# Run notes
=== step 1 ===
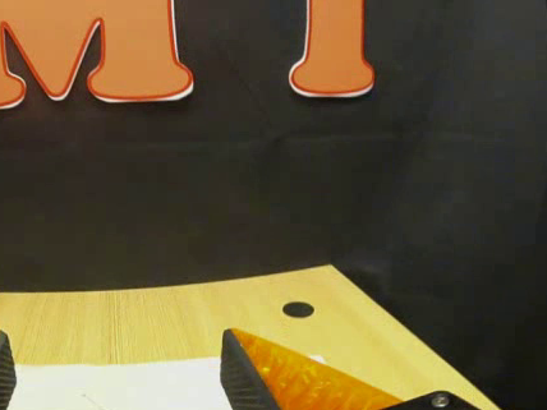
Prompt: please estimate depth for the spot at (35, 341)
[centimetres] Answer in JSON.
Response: {"value_cm": 51.9}

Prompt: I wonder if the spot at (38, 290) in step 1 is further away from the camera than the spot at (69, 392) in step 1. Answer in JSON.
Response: {"value": true}

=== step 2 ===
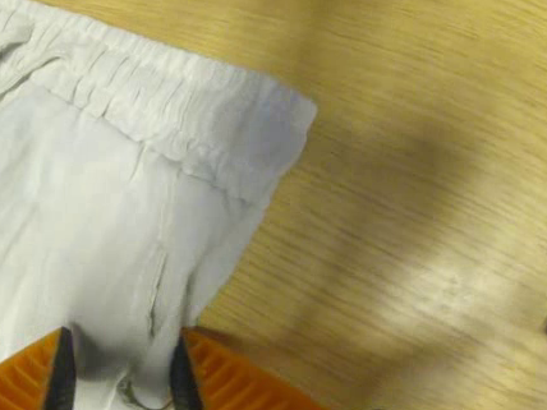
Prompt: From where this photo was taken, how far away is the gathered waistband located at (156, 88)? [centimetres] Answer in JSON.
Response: {"value_cm": 15.2}

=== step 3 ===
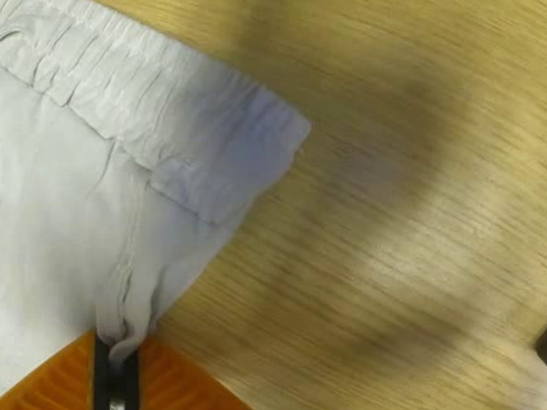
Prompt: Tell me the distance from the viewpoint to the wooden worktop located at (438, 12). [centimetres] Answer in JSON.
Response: {"value_cm": 12.3}

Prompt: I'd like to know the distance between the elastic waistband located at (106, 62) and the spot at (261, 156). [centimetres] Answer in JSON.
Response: {"value_cm": 7.2}

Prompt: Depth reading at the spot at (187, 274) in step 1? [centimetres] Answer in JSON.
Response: {"value_cm": 75.2}

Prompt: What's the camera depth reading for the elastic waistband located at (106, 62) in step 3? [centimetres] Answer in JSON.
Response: {"value_cm": 13.6}

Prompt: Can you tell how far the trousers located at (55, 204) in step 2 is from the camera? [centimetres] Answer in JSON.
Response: {"value_cm": 15.4}

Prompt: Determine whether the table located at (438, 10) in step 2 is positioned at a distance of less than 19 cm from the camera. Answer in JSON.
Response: {"value": true}

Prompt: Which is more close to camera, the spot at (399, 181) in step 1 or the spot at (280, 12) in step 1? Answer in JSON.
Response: {"value": "spot at (280, 12) in step 1"}

